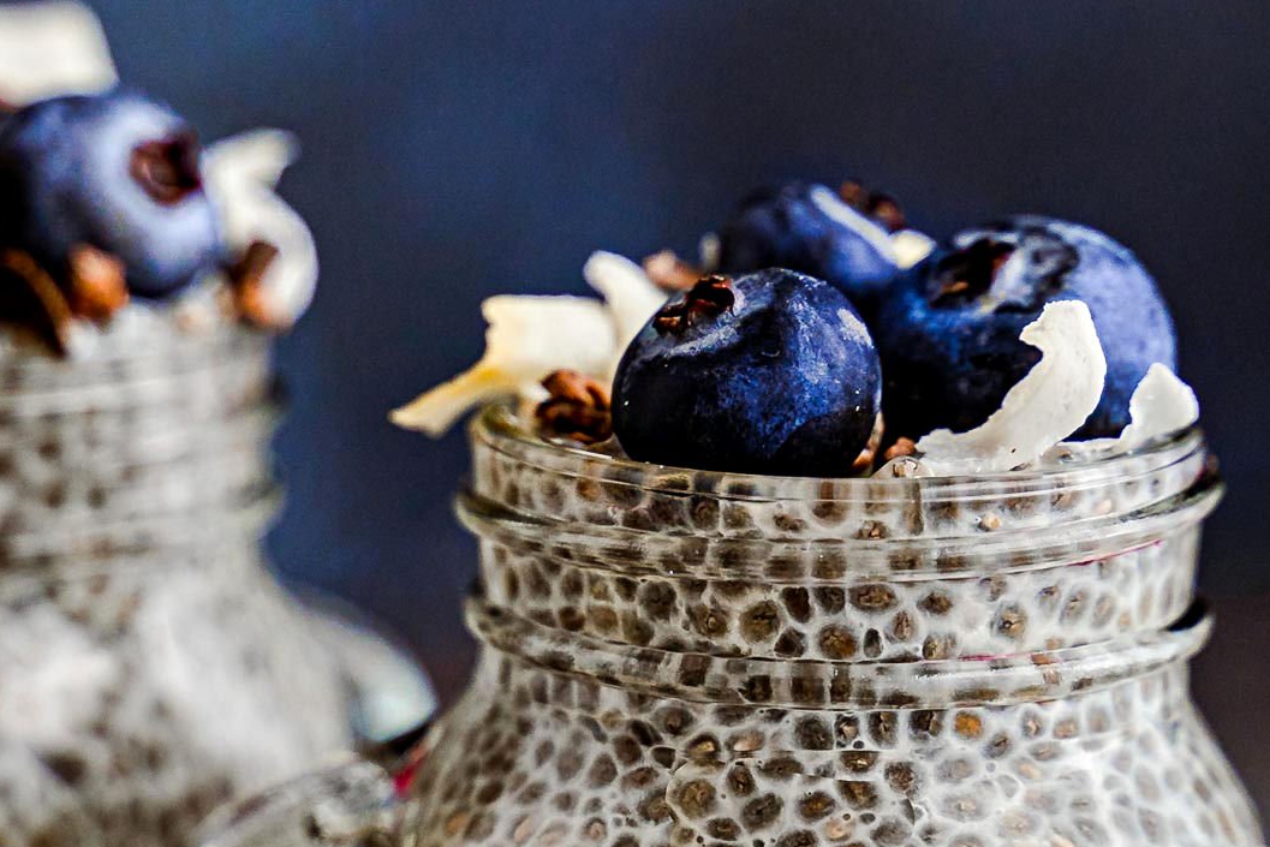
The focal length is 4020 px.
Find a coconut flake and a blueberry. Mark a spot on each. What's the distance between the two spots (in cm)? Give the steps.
Coconut flake: pixel (543, 341), depth ≈ 26.0 cm
Blueberry: pixel (993, 311), depth ≈ 24.6 cm
Gap in the image plane ≈ 2.8 cm
Depth gap = 26.0 - 24.6 = 1.4 cm
Total distance = sqrt(gap in the image plane^2 + depth gap^2) = sqrt(2.8^2 + 1.4^2) = 3.1 cm
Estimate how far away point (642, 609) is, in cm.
24.6
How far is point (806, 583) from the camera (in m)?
0.241
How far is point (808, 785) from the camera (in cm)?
24.4
